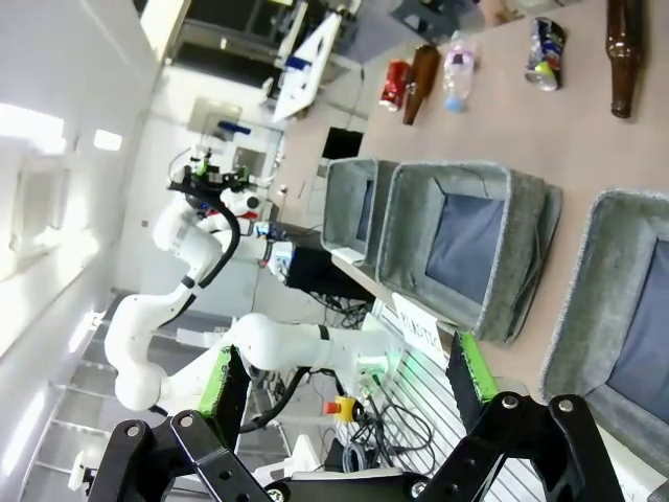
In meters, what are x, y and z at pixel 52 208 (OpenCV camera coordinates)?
(-2.477, -0.441, 2.678)

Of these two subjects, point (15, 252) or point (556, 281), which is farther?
point (15, 252)

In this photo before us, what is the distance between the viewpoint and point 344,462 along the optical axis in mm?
985

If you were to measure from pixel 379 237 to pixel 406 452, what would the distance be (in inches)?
20.66

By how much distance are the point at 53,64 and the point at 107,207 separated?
264.7 cm

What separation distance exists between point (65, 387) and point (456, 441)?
4126mm

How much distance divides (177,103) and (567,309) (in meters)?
5.924

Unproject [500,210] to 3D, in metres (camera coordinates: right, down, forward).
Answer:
(0.249, -0.073, 0.535)

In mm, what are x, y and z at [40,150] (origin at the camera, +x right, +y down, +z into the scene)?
(-2254, -832, 2204)

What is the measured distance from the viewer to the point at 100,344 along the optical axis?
4.244 meters

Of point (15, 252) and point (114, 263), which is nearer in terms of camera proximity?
point (15, 252)

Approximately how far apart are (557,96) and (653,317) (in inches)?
13.30

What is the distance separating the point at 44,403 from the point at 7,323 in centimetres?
124.4

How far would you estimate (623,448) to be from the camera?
24.0 cm

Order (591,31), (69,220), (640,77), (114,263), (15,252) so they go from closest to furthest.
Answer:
1. (640,77)
2. (591,31)
3. (15,252)
4. (69,220)
5. (114,263)

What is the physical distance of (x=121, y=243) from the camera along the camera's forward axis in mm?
5479

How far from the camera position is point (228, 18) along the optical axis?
15.397 ft

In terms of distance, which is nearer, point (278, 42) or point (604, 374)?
point (604, 374)

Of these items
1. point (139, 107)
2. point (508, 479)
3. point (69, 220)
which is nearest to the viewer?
point (508, 479)

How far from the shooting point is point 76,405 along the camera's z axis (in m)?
3.081

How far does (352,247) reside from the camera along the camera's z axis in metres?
0.996

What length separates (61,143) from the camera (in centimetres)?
256.2

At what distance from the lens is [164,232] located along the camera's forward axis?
894mm
